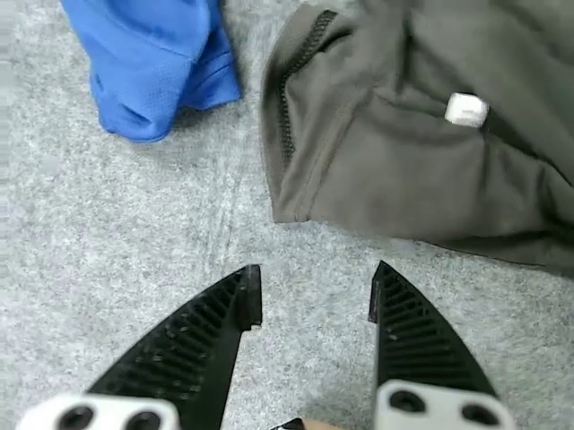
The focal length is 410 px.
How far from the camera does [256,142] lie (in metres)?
0.228

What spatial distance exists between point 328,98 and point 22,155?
0.182 metres

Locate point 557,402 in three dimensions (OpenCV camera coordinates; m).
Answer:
(0.152, 0.104, 0.219)

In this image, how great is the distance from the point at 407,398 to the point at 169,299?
191 mm

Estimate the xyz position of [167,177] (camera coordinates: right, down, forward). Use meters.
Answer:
(-0.062, -0.019, 0.235)

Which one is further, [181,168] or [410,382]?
[181,168]

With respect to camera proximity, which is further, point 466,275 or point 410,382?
point 466,275

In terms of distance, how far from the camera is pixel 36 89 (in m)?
0.238

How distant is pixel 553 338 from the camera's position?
0.707ft

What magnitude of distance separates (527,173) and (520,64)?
0.054 metres

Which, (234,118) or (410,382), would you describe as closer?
(410,382)

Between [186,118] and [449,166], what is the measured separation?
0.467 feet

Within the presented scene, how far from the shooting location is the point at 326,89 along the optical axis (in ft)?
0.683

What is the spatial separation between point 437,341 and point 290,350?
159 mm

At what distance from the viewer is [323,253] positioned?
23.2 cm

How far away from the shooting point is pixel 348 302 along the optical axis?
0.768ft

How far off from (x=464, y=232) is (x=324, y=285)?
0.080m

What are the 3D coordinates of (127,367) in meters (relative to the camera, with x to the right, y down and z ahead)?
(-0.031, 0.033, 0.086)

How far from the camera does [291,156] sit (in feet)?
0.715

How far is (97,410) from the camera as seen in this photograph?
0.072 meters

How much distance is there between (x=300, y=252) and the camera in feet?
0.767
